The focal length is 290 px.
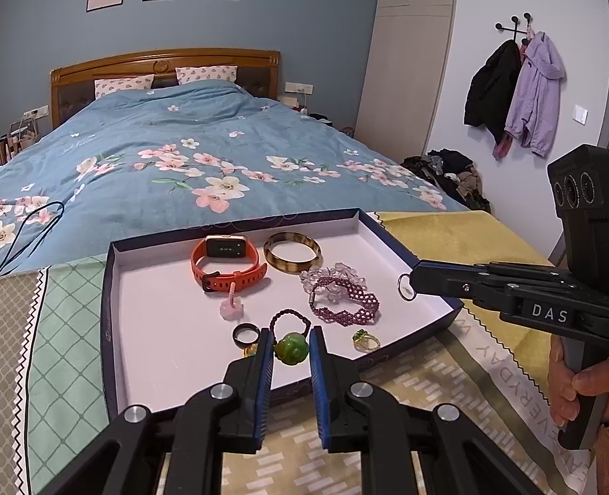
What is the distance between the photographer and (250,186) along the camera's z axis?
60.4cm

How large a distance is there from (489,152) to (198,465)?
1.955m

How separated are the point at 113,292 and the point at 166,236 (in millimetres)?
81

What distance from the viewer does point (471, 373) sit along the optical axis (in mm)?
211

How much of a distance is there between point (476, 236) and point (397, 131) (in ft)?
6.575

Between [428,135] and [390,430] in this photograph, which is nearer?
[390,430]

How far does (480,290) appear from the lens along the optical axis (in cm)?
14.3

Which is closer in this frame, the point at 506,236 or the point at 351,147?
the point at 506,236

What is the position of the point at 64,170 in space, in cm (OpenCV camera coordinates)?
(-72.6, -25.1, 61.9)

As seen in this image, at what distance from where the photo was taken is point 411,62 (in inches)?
71.40

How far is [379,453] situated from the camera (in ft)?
0.173

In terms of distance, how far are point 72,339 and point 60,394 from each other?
0.176 feet

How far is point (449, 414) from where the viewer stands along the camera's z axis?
0.064m

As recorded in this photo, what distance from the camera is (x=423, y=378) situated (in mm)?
205

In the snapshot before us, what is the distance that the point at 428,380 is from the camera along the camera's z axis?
20.4cm

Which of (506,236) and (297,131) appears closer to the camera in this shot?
(506,236)

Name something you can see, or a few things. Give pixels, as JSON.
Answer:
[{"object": "green bead ring", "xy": [292, 347]}, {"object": "thin silver ring", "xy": [405, 286]}]

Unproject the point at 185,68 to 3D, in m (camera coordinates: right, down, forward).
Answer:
(-0.816, -1.280, 1.599)
